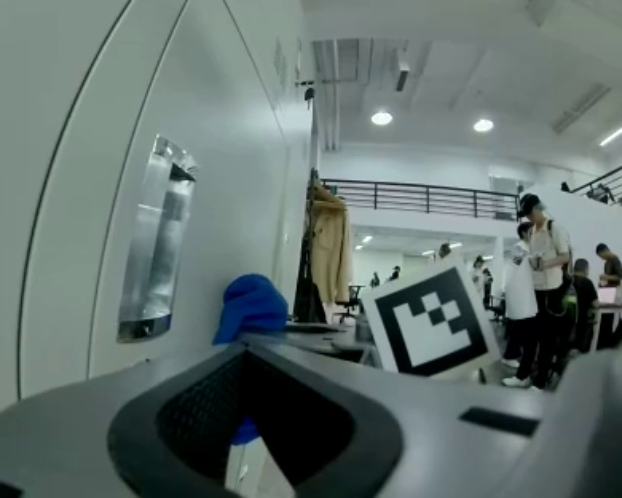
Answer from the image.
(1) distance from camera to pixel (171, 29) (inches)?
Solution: 3 inches
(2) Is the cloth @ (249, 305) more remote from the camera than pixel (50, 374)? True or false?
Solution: true
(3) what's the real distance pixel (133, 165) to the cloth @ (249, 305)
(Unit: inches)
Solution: 6 inches
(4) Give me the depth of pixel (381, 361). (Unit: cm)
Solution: 13 centimetres
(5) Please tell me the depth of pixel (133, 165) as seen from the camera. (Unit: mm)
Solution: 84 millimetres
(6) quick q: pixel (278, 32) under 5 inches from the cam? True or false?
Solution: false
